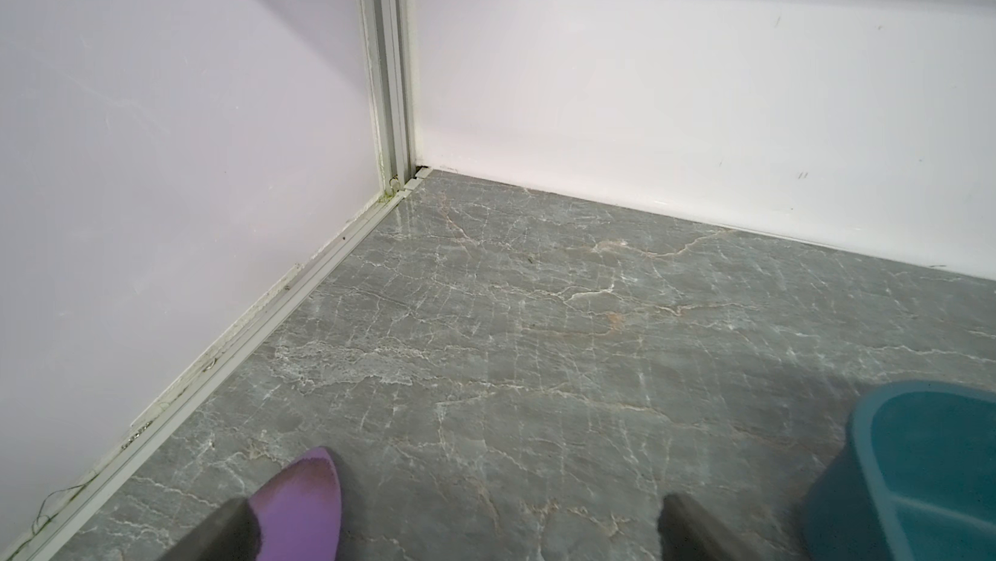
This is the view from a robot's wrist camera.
Input: Is the gap between the fingertips and the teal bin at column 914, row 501 smaller than 150 mm? Return JSON.
Output: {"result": false}
